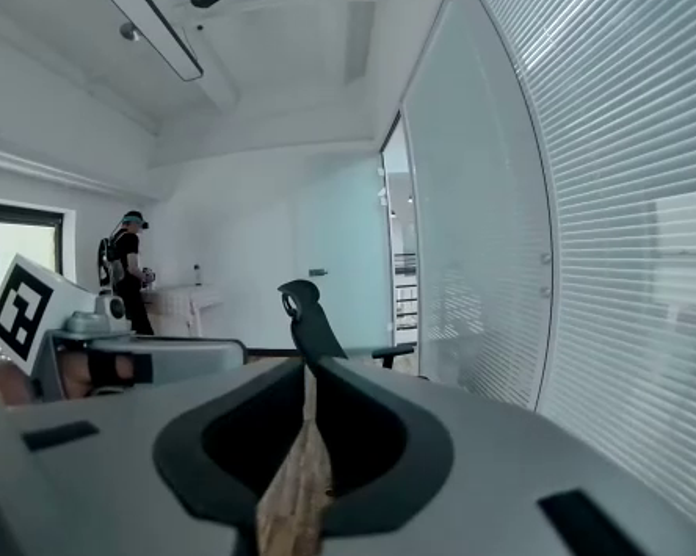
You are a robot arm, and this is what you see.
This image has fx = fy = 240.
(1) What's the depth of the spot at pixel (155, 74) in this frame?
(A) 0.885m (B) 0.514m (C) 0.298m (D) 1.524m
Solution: D
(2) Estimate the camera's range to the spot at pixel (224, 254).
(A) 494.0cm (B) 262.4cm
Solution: B
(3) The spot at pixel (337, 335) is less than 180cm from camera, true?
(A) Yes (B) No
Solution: B
